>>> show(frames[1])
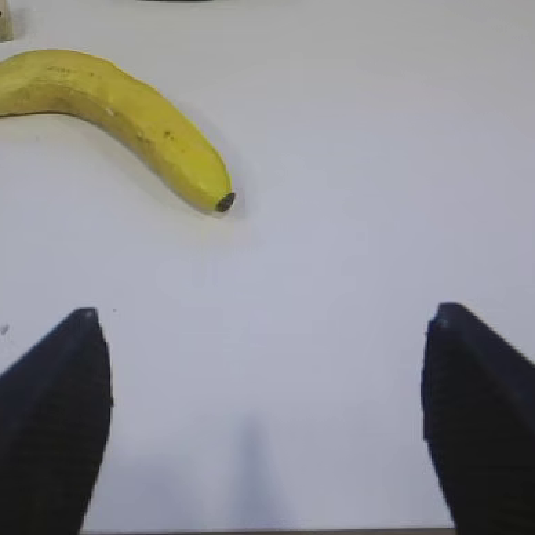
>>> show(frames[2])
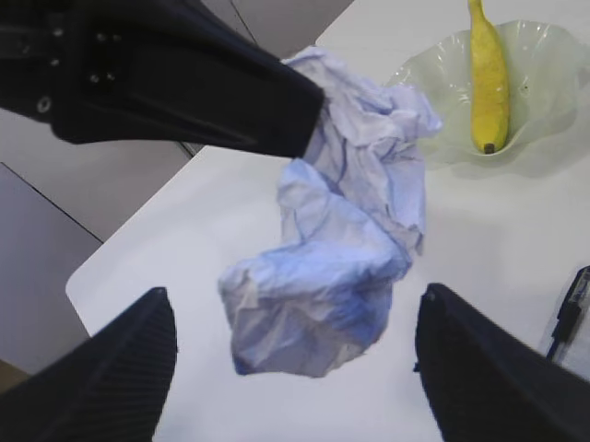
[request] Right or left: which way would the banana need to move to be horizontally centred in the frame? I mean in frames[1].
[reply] Right.
